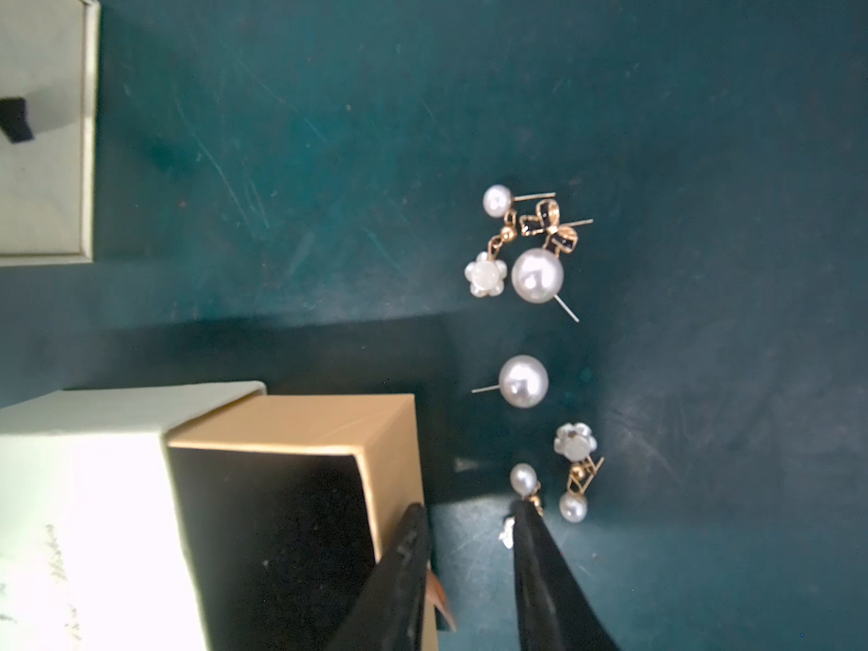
[INFO] TCP centering move for the pearl earring at <573, 441>: Right by 0.034 m, up by 0.010 m
[INFO] fingertip-to-box at <89, 473> distance: 0.099 m
[INFO] fingers to the pearl earring at <573, 441> forward along the gripper's axis: 0.020 m
